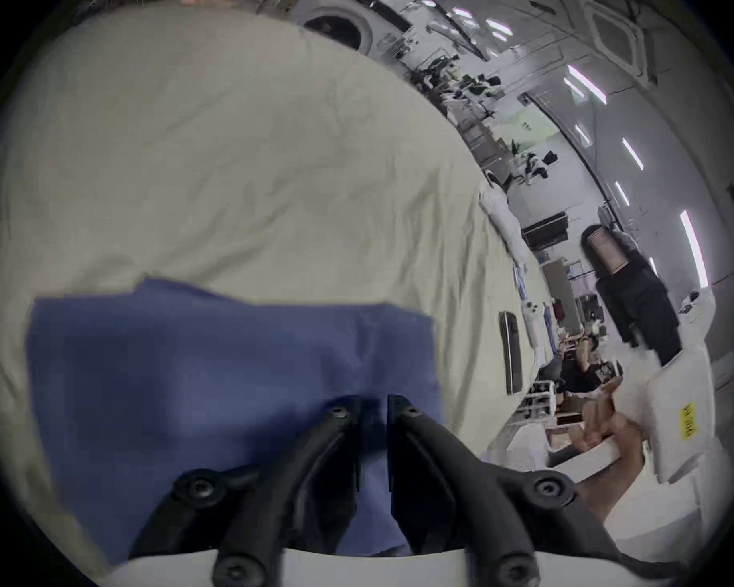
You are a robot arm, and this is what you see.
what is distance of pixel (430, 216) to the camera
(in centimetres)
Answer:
Its depth is about 30.7 cm.
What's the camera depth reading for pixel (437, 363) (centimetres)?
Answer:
Close to 22.3 cm.
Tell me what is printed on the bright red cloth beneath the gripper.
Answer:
The cloth is blue, not red, and no print is visible.
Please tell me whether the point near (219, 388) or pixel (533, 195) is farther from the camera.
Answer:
Pixel (533, 195) is the farther one.
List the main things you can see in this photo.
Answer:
A folded cloth on a covered table, a dark gripper, a slim dark handheld device, people, and other equipment in a room with ceiling lights.
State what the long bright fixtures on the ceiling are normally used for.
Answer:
Lighting the room
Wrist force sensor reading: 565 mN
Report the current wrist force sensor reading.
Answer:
565 mN
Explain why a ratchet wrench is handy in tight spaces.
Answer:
It can turn a fastener with short back-and-forth swings without being lifted off and repositioned.
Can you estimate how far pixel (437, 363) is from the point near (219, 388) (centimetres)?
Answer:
Close to 19.7 cm.
